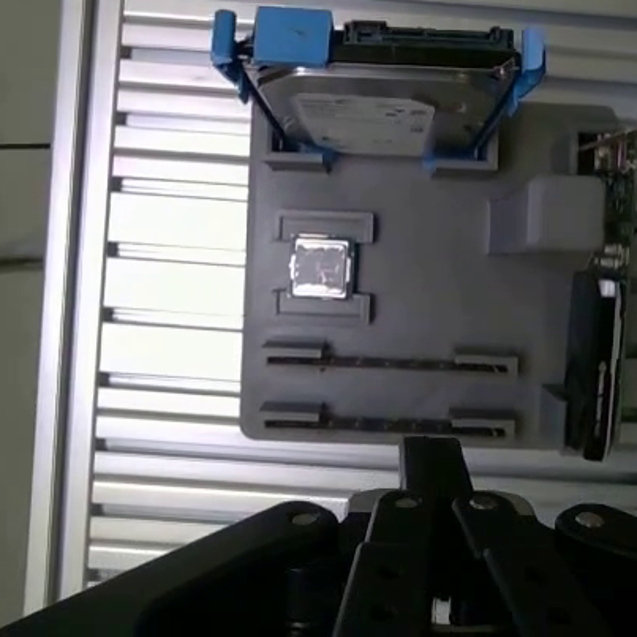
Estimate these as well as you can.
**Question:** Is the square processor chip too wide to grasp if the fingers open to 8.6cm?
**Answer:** nope

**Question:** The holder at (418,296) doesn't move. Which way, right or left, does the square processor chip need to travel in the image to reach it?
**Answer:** right

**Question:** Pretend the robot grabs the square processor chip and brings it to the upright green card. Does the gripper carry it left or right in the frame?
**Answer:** right

